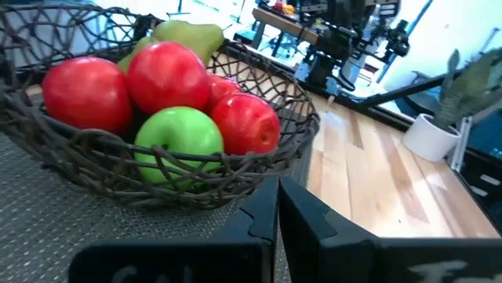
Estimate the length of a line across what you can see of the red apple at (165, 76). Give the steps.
Actual size ≈ 8.0 cm
Endpoints: (127, 80), (207, 73)
Size in pixels = √((207 - 127)² + (80 - 73)²) = 80 px
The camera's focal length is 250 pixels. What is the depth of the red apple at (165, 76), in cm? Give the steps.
Distance from the camera = focal length · actual size / size in pixels = 250 · 8.0 / 80 = 25.0 cm
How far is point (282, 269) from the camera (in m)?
0.238
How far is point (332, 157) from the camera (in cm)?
44.1
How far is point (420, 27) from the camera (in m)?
3.384
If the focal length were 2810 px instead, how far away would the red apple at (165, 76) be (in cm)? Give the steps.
Distance from the camera = focal length · actual size / size in pixels = 2810 · 8.0 / 80 = 281.0 cm
